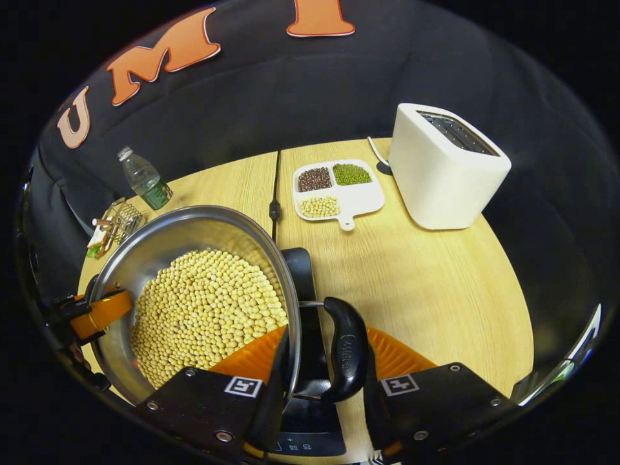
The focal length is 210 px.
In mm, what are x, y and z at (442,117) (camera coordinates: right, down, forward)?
(254, -258, 283)

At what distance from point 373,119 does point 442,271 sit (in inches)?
19.18

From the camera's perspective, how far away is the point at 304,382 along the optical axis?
163 millimetres

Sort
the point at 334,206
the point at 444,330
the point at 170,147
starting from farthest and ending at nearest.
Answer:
1. the point at 170,147
2. the point at 334,206
3. the point at 444,330

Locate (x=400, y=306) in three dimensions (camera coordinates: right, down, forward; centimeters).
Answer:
(11.9, 11.1, 24.0)

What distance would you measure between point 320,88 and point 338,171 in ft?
0.819

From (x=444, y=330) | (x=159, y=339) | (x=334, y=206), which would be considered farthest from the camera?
(x=334, y=206)

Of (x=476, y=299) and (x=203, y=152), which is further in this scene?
(x=203, y=152)

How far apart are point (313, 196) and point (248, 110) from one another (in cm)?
31.5

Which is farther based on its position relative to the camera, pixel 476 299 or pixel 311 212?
pixel 311 212

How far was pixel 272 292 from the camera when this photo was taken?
183 mm

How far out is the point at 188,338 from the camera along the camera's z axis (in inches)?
6.56

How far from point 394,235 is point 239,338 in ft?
0.889

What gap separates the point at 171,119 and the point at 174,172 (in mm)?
228

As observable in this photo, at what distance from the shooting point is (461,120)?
26.3 cm

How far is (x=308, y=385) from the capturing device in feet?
0.524

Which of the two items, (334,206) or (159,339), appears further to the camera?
(334,206)

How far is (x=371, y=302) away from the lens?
0.251 m

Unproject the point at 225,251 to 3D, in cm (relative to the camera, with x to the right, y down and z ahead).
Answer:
(-9.7, 2.4, 22.4)

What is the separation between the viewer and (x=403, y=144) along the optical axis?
12.09 inches

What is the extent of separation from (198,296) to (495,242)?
47.1cm

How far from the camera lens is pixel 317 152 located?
491 mm

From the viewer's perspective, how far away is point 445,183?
21.9 cm
